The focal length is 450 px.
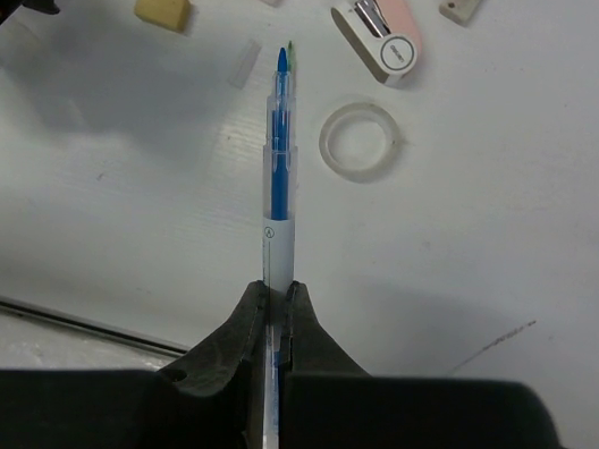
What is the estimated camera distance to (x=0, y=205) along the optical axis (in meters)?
0.331

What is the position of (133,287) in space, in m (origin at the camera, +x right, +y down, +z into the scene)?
(-0.124, 0.047, 0.329)

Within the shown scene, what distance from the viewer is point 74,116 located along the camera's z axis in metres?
0.323

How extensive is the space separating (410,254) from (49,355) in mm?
280

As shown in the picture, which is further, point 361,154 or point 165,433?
point 361,154

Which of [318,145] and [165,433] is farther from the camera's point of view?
[318,145]

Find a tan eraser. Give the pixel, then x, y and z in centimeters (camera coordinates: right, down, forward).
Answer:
(162, 6), at (-9.3, -14.8, 30.3)

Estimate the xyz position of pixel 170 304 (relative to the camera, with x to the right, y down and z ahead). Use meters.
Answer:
(-0.096, 0.060, 0.328)

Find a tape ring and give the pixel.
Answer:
[360, 142]

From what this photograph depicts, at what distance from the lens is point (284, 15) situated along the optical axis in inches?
12.15

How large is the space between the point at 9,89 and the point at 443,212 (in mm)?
326

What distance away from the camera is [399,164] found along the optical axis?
31.0 cm

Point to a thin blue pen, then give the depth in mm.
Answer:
(277, 172), 125 mm

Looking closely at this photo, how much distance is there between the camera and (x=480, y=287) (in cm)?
31.3

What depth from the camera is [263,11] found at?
309mm

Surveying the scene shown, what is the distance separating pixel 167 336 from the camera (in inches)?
13.01

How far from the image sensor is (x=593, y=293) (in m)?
0.308

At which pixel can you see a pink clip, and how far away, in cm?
(388, 32), 28.6 cm

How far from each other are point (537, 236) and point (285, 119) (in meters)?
0.254

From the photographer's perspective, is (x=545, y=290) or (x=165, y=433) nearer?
(x=165, y=433)

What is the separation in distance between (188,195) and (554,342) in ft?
0.922
